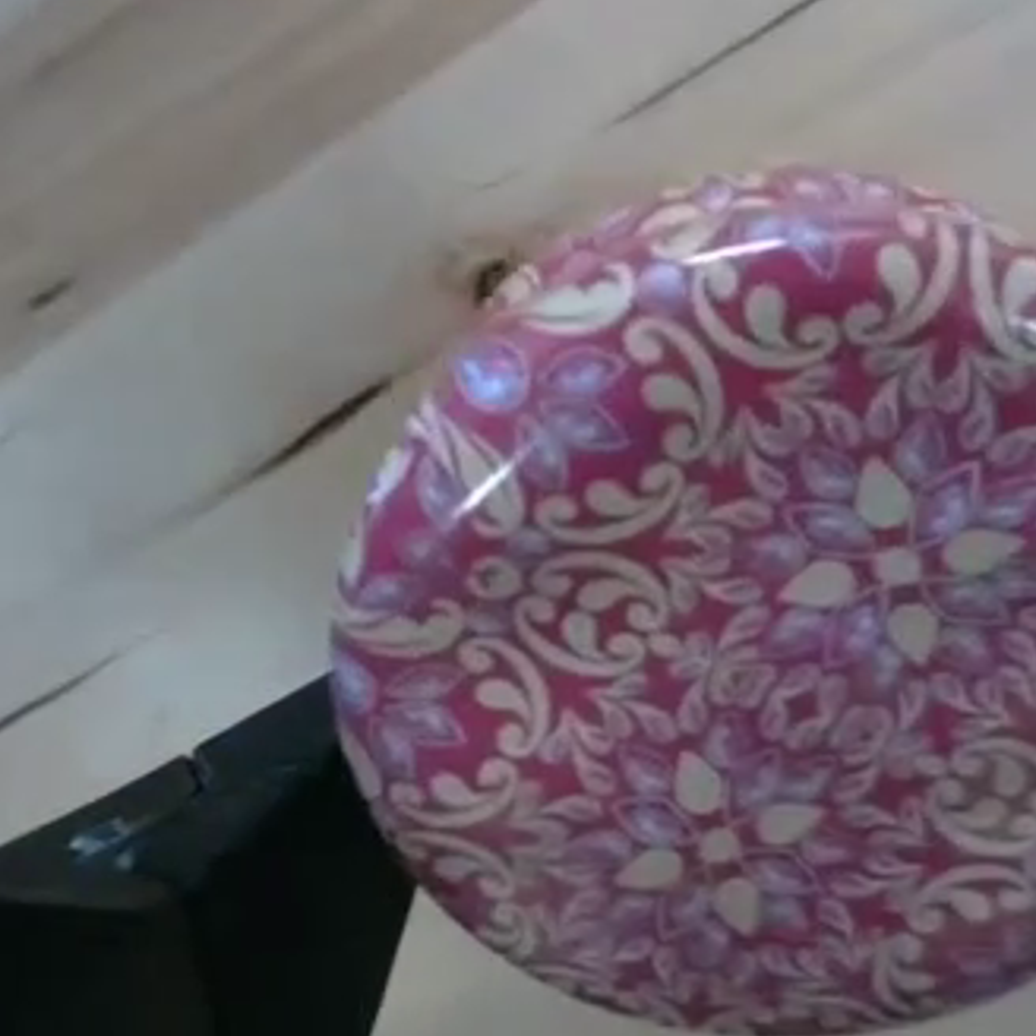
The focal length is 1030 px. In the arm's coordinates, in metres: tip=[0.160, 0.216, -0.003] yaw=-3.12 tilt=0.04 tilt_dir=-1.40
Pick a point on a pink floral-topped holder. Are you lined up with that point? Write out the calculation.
Pink floral-topped holder: pixel (819, 592)
Going straight down, the gripper lands at: (746, 700)
Error right in the image ≈ 0.001 m
Error up in the image ≈ 0.027 m
Image right, in the arm's axes = (cos(yaw), sin(yaw)) = (cos(-3.12), sin(-3.12)) = (-1.000, -0.022)
Image up, in the arm's axes = (-sin(yaw), cos(yaw)) = (0.022, -1.000)
Move = error right × image right + error up × image up = 0.001 × (-1.000, -0.022) + 0.027 × (0.022, -1.000) = (0.000, -0.027) m
Goal = tip + move = (0.160, 0.216) + (0.000, -0.027) = (0.160, 0.189) m
Length of the move = √(0.000² + (-0.027)²) = 0.027 m
Lined up (within 0.02 m)? 0.027 ≥ 0.02, so no
